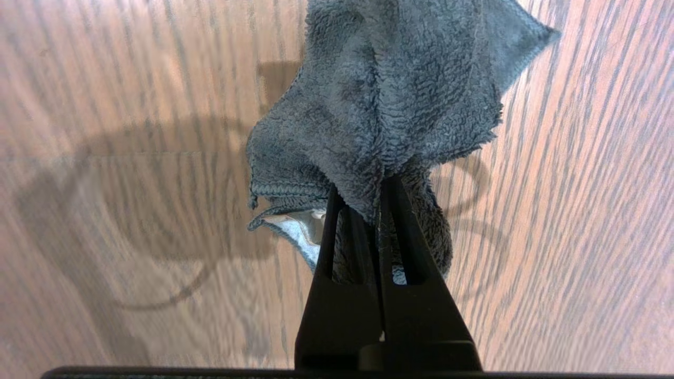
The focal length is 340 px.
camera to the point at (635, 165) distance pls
That's 18.9 centimeters.
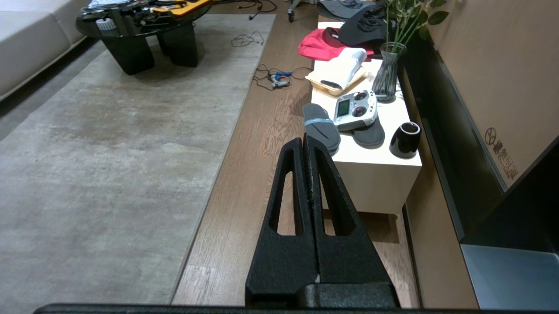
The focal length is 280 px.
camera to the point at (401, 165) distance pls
That's 94.0 centimeters.
